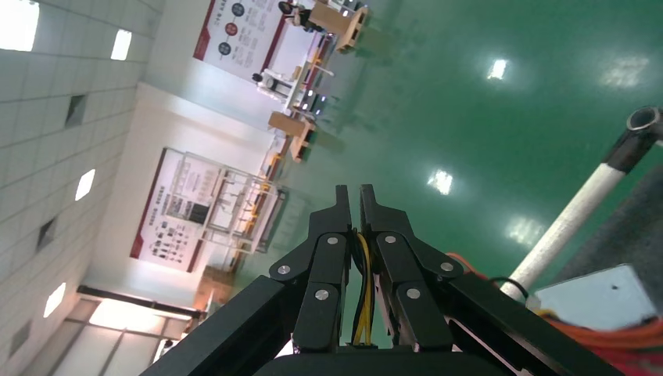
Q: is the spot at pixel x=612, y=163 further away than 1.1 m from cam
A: No
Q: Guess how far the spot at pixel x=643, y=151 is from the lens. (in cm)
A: 42.0 cm
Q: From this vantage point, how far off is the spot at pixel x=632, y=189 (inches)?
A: 18.5 in
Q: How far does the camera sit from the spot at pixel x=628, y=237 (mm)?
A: 456 mm
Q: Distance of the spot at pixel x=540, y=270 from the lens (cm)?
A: 49.2 cm
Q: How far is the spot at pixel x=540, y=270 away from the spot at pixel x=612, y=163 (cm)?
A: 17.2 cm
